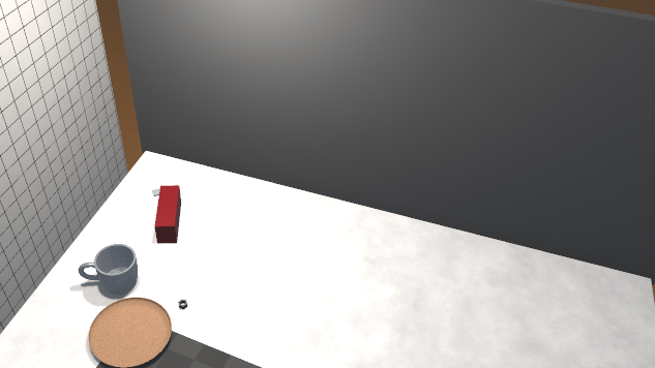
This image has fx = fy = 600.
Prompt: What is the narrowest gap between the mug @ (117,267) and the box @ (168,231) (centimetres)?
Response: 7.8

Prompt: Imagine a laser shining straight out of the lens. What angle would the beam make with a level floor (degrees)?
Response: 42

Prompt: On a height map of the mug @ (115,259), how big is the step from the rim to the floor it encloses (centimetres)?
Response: 6.1

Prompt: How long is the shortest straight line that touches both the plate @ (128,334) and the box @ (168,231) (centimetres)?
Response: 15.0

